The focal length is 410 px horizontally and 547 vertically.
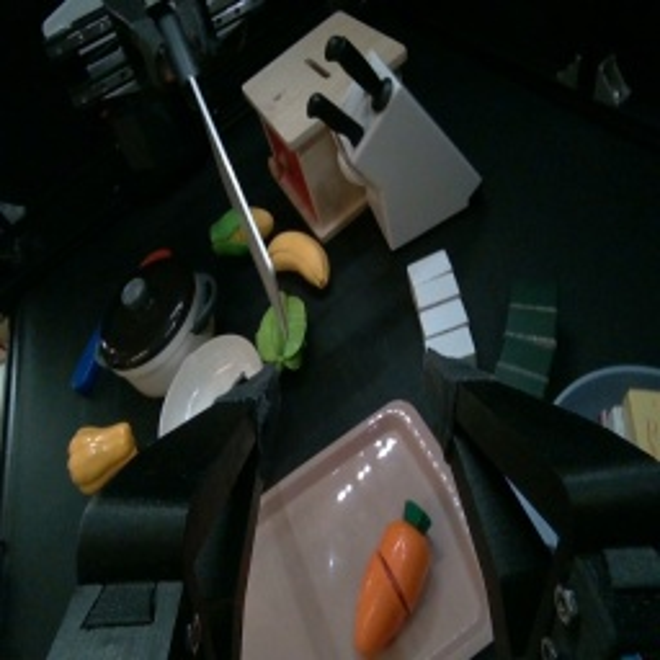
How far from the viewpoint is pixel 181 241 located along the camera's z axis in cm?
58.4

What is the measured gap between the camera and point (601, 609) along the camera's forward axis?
0.065 metres

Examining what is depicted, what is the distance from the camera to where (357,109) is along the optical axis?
377 mm

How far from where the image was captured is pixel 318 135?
1.375 ft

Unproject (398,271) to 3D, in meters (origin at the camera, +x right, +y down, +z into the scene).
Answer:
(0.070, -0.045, 0.430)

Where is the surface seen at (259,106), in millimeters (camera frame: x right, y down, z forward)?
(-84, -192, 466)

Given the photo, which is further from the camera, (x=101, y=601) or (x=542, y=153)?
(x=542, y=153)

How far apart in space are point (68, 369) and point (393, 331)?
42.7cm

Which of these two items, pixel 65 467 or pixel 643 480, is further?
pixel 65 467

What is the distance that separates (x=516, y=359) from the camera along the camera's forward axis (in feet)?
1.000

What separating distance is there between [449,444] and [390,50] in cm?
38.5

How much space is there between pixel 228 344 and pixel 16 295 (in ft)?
1.597

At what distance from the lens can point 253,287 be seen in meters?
0.486

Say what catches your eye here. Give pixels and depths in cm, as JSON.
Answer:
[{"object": "knife block", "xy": [382, 135], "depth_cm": 36.3}, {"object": "pink tray", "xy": [328, 534], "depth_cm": 32.1}, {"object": "carrot", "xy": [393, 576], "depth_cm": 26.2}]

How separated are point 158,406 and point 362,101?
12.53 inches

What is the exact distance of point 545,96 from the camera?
485 mm

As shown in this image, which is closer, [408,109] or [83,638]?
[83,638]

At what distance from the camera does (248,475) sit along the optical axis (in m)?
0.117
